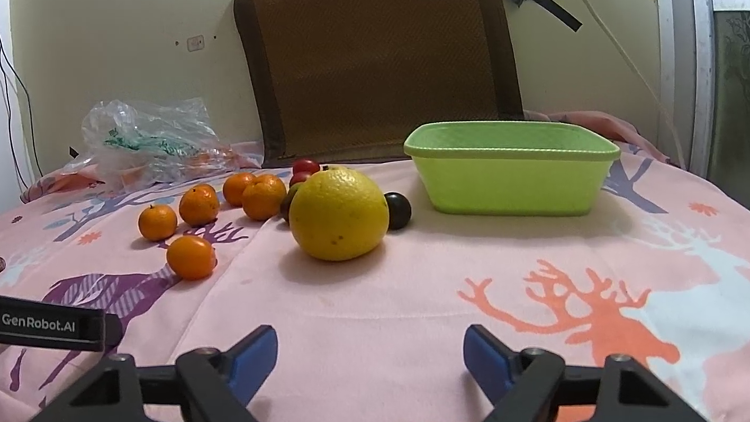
farther from camera: the brown woven mat or the large yellow citrus?
[A] the large yellow citrus [B] the brown woven mat
B
How broad is the large yellow citrus?
[A] 62 mm [B] 132 mm
A
What's the camera's distance to the green plastic tub?
[A] 141 mm [B] 75 mm [C] 263 mm [D] 40 mm
C
